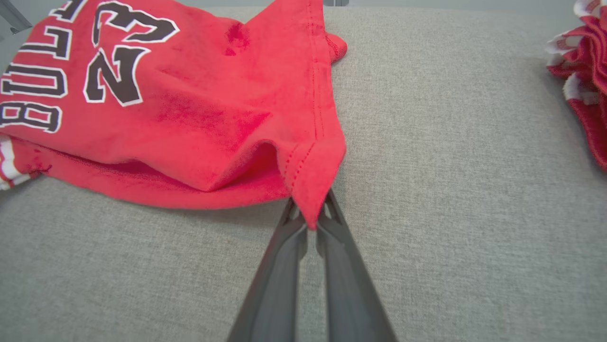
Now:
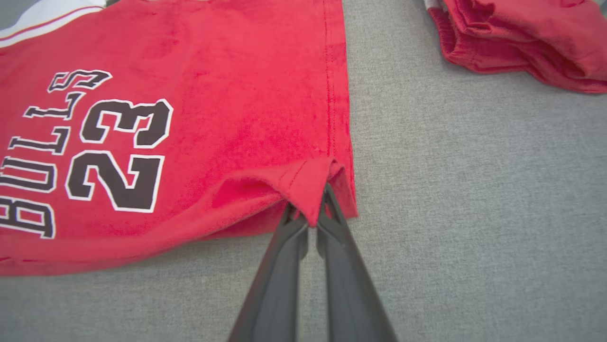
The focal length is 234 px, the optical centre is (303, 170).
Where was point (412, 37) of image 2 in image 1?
[552, 129]
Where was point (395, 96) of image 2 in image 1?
[540, 202]
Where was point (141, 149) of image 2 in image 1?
moved
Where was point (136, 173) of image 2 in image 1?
moved
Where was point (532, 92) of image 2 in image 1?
out of view
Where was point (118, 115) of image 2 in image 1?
moved
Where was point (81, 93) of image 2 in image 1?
moved
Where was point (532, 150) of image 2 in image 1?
out of view
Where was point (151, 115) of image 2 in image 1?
moved
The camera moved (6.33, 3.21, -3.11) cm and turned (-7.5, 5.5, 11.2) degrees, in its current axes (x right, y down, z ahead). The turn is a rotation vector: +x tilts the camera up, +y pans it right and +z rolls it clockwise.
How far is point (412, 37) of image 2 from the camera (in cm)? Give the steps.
Same point in image 1: (552, 129)
Lens distortion: too large to triangulate
Depth by eye ~ 21.2 cm
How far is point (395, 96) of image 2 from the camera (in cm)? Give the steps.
Same point in image 1: (540, 202)
Lens distortion: too large to triangulate
Depth by eye ~ 19.0 cm
